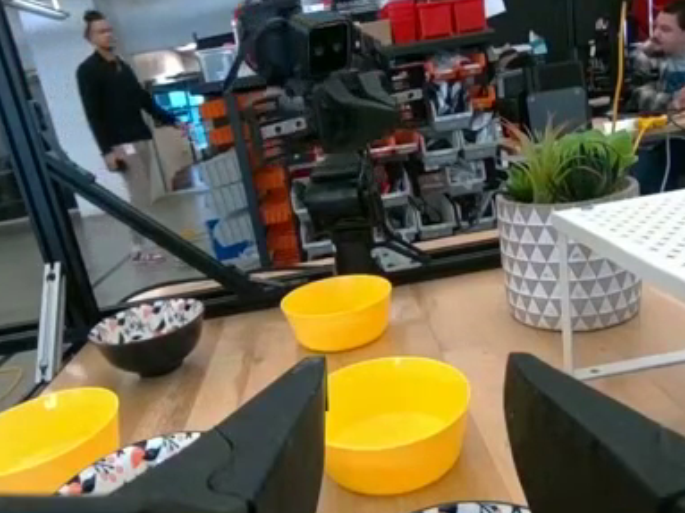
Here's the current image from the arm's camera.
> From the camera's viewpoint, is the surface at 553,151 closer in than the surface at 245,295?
yes
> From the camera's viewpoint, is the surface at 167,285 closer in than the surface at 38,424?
no
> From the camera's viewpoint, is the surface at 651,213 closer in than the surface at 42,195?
yes
